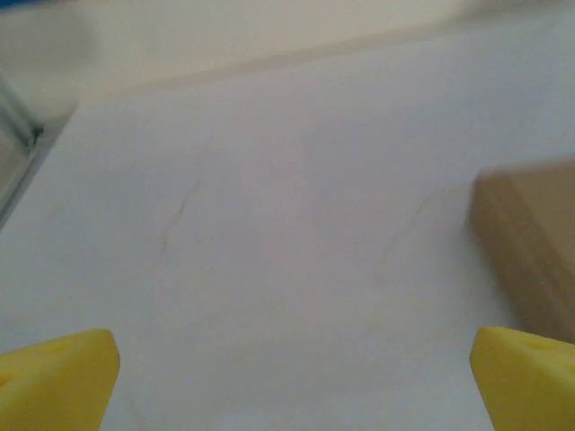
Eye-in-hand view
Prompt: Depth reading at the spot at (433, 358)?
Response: The spot at (433, 358) sits about 207 mm away.

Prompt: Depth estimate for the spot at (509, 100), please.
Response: It's about 355 mm away.

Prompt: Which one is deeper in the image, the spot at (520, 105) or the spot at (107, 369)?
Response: It's the spot at (520, 105).

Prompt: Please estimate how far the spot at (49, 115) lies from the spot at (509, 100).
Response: Roughly 600 mm.

